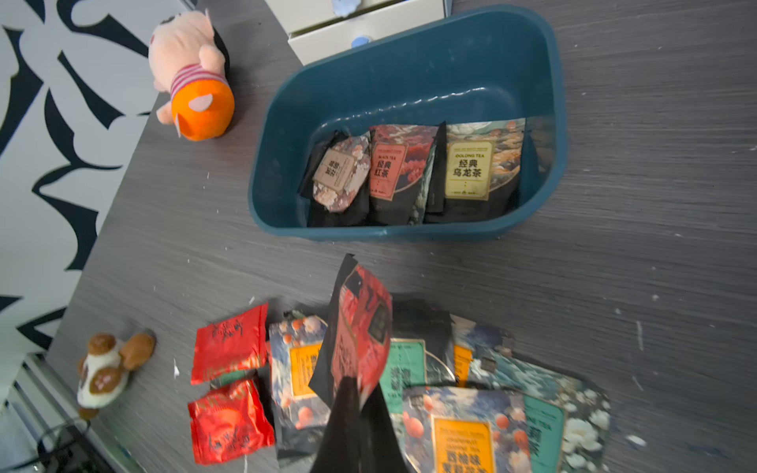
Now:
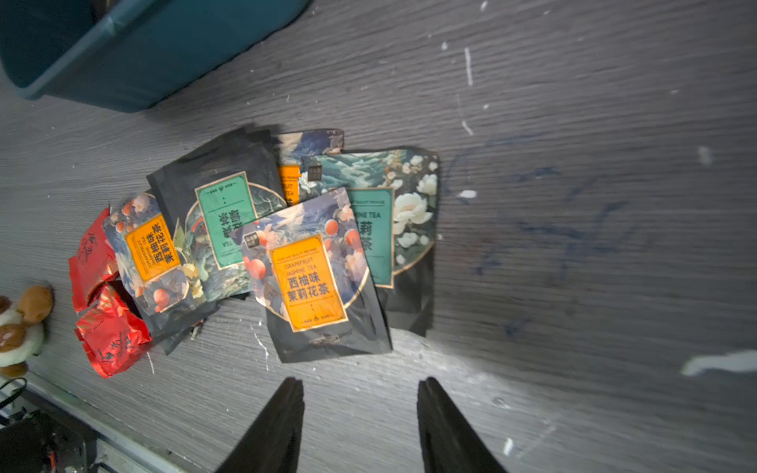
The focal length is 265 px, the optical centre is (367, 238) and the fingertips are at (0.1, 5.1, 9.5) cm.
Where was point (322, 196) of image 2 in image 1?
[496, 390]
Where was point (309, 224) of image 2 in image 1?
[479, 409]
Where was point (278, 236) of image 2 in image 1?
[445, 408]
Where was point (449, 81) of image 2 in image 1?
[621, 338]
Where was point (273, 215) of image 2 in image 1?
[445, 388]
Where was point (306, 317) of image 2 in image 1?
out of view
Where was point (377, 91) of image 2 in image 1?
[550, 318]
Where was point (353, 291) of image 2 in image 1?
out of view
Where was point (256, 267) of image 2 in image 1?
[413, 425]
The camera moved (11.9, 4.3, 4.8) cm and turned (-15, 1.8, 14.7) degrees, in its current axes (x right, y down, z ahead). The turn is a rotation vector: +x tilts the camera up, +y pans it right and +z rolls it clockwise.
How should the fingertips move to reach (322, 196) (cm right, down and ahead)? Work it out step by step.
Match in image 1: (496, 390)
Lens distortion: small
With the camera's turn undone = (496, 390) rotated by (15, -1.8, -14.7) degrees = (497, 276)
Parallax in x = 497 - 322 = 175 px
Pixels from centre = 497 - 367 = 130 px
Depth = (focal length · move right - pixels from centre · move ahead) / parallax = (265 · 11.9 - 130 · 4.8) / 175 = (3153.5 - 624) / 175 = 2529.5 / 175 = 14.5 cm
Right of the camera ≈ -2.5 cm
Down from the camera ≈ -2.1 cm
Offset = (right, down, depth) - fingertips = (-2.5, -2.1, 14.5) - (0.1, 5.1, 9.5) = (-2.6, -7.2, 5.0) cm
Between the fingers? no
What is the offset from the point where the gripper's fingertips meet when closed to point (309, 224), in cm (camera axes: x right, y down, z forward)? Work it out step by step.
Match in image 1: (479, 409)
Lens distortion: small
With the camera's turn undone = (479, 409) rotated by (15, -1.8, -14.7) degrees = (485, 295)
Parallax in x = 485 - 309 = 176 px
Pixels from centre = 485 - 367 = 118 px
Depth = (focal length · move right - pixels from centre · move ahead) / parallax = (265 · 11.9 - 118 · 4.8) / 176 = (3153.5 - 566.4) / 176 = 2587.1 / 176 = 14.7 cm
Right of the camera = (x - centre x) · depth / focal length = (309 - 367) · 14.7 / 265 = -3.2 cm
Down from the camera = (y - centre y) · depth / focal length = (224 - 238) · 14.7 / 265 = -0.8 cm
Offset = (right, down, depth) - fingertips = (-3.2, -0.8, 14.7) - (0.1, 5.1, 9.5) = (-3.3, -5.9, 5.2) cm
Between the fingers? no
